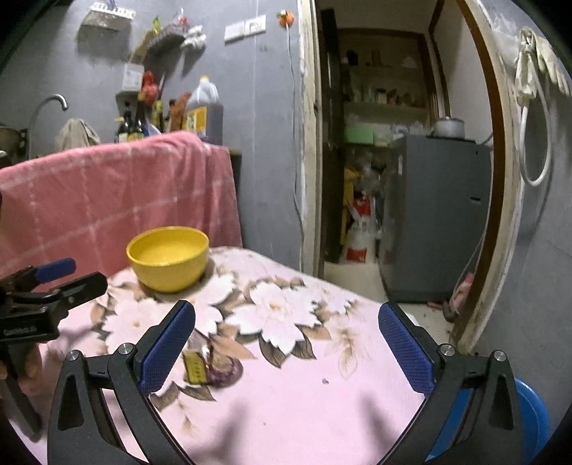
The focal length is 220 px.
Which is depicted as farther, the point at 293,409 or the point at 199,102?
the point at 199,102

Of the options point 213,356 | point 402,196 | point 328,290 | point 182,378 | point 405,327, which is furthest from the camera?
point 402,196

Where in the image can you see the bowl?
[168, 258]

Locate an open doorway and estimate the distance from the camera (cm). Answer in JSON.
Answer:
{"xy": [393, 179], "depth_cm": 105.8}

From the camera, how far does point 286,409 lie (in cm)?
14.5

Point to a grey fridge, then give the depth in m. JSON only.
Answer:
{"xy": [436, 215], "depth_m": 0.825}

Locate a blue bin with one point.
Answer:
(533,411)

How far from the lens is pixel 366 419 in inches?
5.01

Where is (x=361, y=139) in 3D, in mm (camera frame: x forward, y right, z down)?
(1511, 609, -768)

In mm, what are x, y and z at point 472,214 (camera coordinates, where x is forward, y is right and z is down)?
(754, 898, -112)

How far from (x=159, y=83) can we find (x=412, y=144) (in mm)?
1164

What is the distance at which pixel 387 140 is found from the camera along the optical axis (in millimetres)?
1563

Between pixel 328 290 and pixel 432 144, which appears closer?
pixel 328 290

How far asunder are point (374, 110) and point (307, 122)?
54.36 inches

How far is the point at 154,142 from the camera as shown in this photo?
0.368m

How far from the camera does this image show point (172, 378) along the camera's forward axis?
0.542 ft

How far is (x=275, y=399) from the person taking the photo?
156mm

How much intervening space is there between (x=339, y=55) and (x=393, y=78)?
0.565 meters

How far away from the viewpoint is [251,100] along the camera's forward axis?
0.612 m

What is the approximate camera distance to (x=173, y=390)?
0.152m

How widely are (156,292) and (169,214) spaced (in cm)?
19.2
